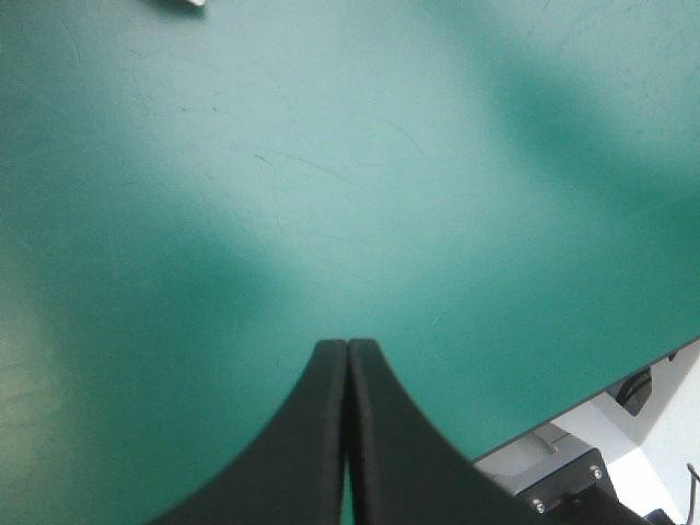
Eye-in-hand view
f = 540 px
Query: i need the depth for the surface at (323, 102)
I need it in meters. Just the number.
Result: 0.280
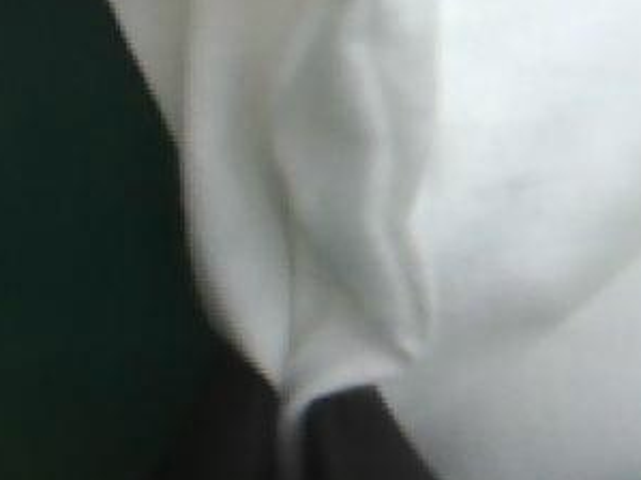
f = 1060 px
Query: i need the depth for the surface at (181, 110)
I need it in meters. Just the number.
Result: 0.106
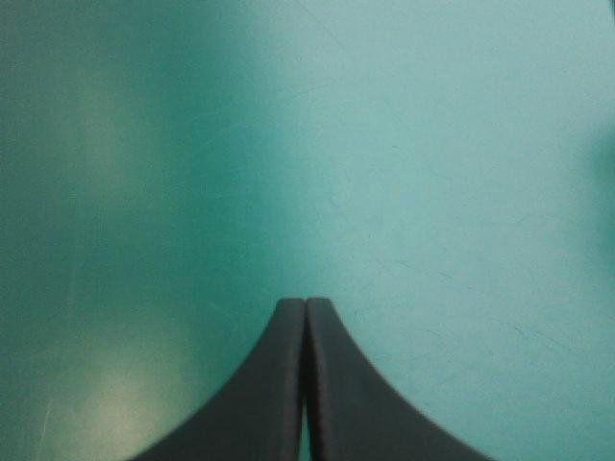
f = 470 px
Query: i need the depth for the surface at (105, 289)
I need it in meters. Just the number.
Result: 0.350
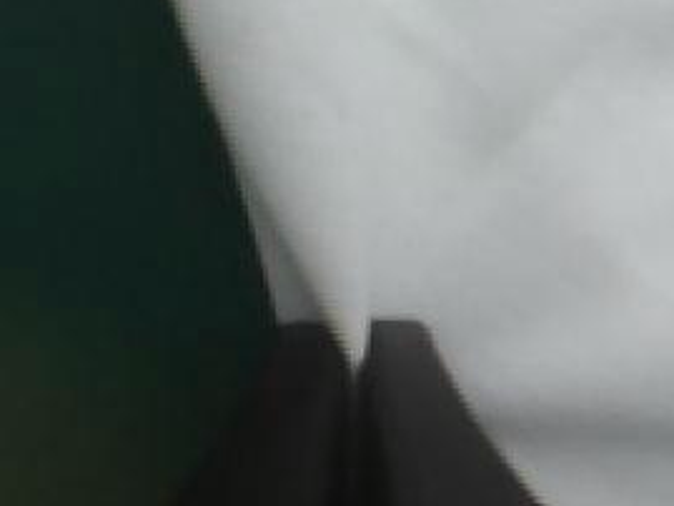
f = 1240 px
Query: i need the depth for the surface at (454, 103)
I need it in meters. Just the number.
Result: 0.123
